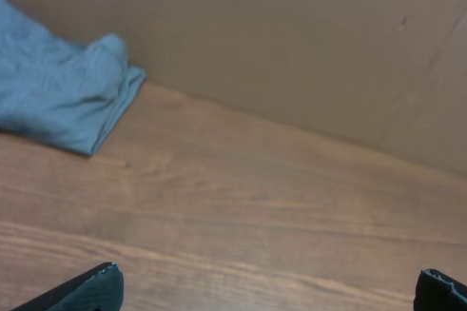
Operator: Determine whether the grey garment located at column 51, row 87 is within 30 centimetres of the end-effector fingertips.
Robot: No
